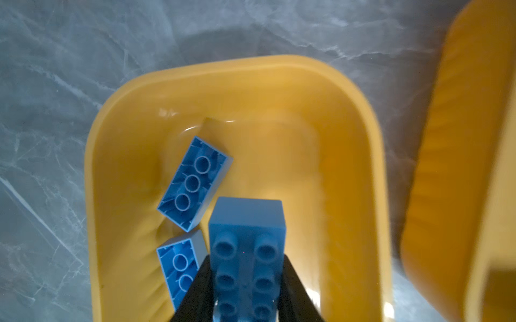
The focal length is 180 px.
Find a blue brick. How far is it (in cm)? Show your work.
Pixel: (246, 226)
Edges: (210, 259), (283, 260)
Apparent size = sqrt((283 - 210)**2 + (260 - 259)**2) = 73 px
Physical size ~ 2.9 cm
Depth = focal length * physical size / apparent size = 180 * 2.9 / 73 = 7.2 cm
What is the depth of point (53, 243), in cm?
18.6
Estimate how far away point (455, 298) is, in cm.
8.9
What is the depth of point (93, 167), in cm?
10.5
